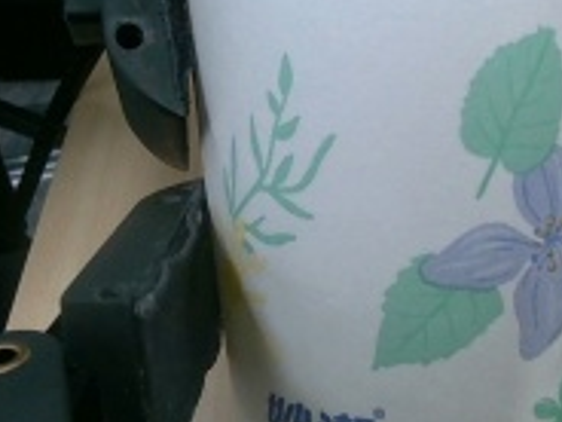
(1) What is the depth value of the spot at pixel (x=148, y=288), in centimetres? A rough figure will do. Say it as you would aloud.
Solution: Seven centimetres.
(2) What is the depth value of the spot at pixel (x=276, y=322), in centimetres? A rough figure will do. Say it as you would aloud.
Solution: Eight centimetres.
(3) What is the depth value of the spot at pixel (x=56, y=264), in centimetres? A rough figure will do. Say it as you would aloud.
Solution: Thirty centimetres.
